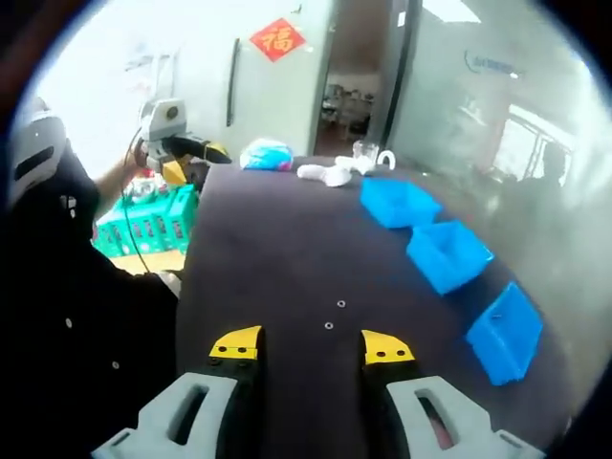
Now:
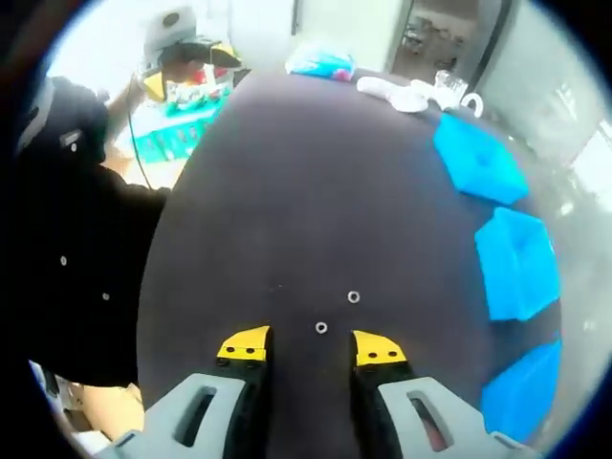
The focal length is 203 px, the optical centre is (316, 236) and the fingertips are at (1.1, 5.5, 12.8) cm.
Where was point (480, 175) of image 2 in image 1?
[400, 212]
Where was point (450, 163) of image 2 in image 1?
[376, 212]
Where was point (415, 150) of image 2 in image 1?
[349, 212]
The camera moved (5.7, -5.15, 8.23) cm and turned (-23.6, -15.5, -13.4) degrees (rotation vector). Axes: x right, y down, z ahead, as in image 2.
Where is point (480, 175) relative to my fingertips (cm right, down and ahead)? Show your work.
Same point in image 1: (400, 212)
Lens distortion: too large to triangulate
Depth by eye ≈ 18.7 cm
Right of the camera ≈ 20.9 cm
Down from the camera ≈ -7.7 cm
Offset = (right, down, depth) - fingertips = (20.9, -7.7, 18.7) - (1.1, 5.5, 12.8) = (19.8, -13.2, 5.9) cm
Between the fingers? no
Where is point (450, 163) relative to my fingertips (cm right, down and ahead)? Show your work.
Same point in image 1: (376, 212)
Lens distortion: too large to triangulate
Depth by eye ≈ 22.8 cm
Right of the camera ≈ 19.0 cm
Down from the camera ≈ -10.2 cm
Offset = (right, down, depth) - fingertips = (19.0, -10.2, 22.8) - (1.1, 5.5, 12.8) = (17.9, -15.7, 10.0) cm
Between the fingers? no
